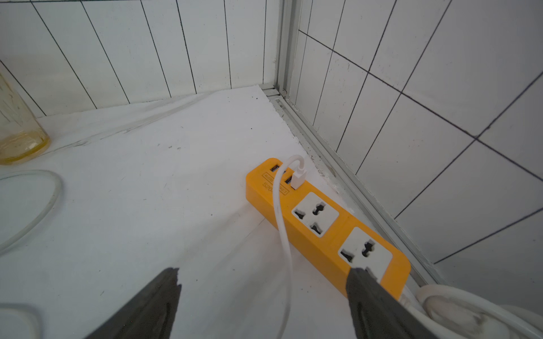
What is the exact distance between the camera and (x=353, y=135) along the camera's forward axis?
1.041 feet

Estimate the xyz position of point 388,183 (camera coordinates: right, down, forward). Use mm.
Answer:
(177, 18, 270)

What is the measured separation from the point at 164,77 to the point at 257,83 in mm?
187

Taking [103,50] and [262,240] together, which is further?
[103,50]

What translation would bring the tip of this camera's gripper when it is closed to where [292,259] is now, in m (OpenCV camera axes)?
(0.022, 0.030, 0.088)

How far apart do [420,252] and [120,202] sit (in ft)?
1.204

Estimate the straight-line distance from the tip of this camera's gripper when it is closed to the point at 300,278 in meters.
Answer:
0.091

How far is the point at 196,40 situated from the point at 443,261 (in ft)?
1.565

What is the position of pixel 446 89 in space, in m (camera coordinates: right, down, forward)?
(0.182, -0.075, 0.189)

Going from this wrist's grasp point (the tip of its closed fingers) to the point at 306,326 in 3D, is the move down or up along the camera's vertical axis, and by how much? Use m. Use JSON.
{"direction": "down", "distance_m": 0.064}

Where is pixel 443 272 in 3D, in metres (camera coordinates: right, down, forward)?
(0.209, 0.111, 0.220)

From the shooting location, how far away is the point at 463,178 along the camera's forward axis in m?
0.190

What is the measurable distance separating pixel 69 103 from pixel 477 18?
554mm

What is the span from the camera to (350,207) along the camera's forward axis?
0.261 metres

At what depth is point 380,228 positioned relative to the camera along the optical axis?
25.2 cm

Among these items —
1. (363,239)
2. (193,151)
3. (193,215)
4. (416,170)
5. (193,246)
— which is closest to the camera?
(363,239)

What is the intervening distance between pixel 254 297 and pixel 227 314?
24mm

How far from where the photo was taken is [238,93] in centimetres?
41.1

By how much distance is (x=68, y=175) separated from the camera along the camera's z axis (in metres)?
0.243

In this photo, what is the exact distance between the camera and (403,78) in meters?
0.227

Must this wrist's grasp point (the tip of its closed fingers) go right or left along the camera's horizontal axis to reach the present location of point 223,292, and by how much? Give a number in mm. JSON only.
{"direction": "left", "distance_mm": 40}

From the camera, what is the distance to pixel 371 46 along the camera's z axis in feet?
0.849

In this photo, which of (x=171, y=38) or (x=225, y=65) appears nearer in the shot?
(x=171, y=38)

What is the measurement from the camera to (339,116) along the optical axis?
0.336 metres

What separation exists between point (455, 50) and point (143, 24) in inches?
16.39

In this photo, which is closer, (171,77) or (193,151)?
(193,151)

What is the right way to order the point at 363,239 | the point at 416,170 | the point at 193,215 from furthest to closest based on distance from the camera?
the point at 416,170 > the point at 193,215 > the point at 363,239
